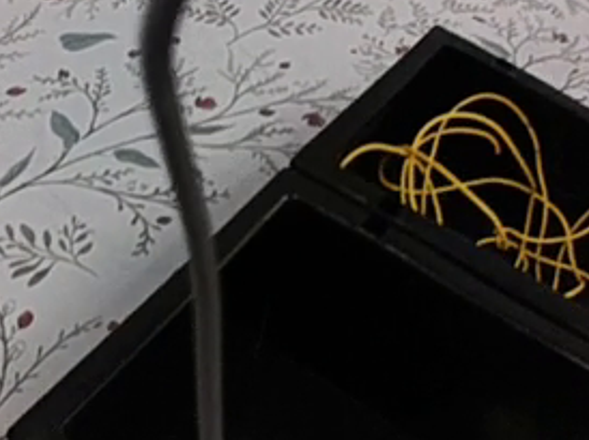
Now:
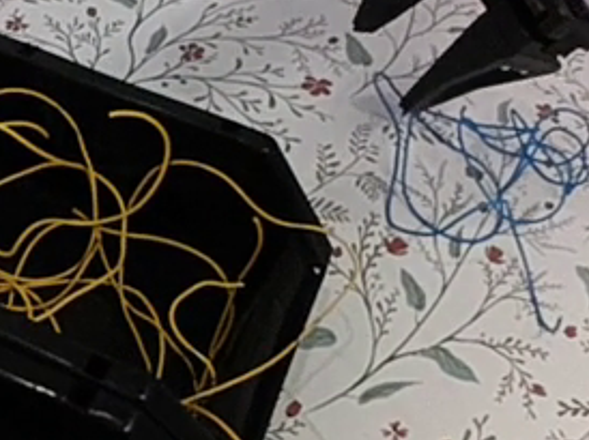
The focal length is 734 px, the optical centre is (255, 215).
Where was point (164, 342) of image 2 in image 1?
hidden
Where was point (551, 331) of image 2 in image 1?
out of view
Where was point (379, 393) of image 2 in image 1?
out of view
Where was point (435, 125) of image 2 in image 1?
out of view
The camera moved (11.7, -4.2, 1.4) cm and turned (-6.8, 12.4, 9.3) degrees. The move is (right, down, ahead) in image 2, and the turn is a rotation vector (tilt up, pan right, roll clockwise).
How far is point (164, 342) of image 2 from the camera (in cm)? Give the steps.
Same point in image 1: hidden, so can't triangulate
Depth by eye ≈ 29.6 cm
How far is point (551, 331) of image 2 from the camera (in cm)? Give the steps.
Same point in image 1: out of view, so can't triangulate
Depth by eye ≈ 34.5 cm
